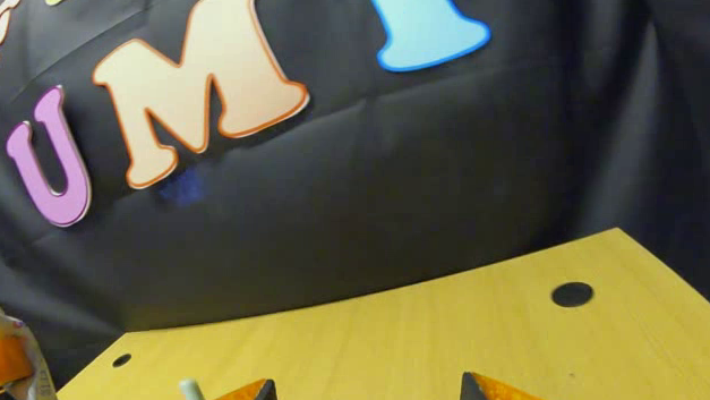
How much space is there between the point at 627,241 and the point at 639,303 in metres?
0.14

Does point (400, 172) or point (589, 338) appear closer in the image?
point (589, 338)

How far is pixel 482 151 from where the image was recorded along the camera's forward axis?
480 millimetres

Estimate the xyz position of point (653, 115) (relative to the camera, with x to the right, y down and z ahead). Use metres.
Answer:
(0.460, -0.166, 0.409)

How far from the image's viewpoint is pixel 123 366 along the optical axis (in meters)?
0.55

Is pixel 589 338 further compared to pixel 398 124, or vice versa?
pixel 398 124

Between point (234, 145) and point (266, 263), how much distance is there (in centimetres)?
22.6

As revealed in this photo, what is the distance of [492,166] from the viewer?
18.94 inches

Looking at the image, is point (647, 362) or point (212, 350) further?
point (212, 350)

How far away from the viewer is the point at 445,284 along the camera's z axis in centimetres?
47.5

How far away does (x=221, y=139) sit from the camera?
56.3cm

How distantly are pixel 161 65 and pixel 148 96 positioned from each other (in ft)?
0.23

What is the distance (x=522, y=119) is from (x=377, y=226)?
275mm

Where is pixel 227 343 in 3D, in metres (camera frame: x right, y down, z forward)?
(-0.216, 0.266, 0.534)

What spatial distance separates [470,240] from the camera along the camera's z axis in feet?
1.67

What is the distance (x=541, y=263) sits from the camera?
1.375 ft

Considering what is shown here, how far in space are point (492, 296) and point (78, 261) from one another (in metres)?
0.87

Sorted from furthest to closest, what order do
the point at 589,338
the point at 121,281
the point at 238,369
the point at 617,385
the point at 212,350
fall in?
the point at 121,281
the point at 212,350
the point at 238,369
the point at 589,338
the point at 617,385

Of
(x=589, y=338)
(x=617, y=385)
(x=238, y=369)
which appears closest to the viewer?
(x=617, y=385)

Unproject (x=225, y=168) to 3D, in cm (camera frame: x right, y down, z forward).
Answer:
(-21.1, -6.2, 56.8)

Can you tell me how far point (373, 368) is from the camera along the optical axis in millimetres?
351

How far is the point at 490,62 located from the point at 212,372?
2.129 ft

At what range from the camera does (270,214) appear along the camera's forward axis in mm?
565
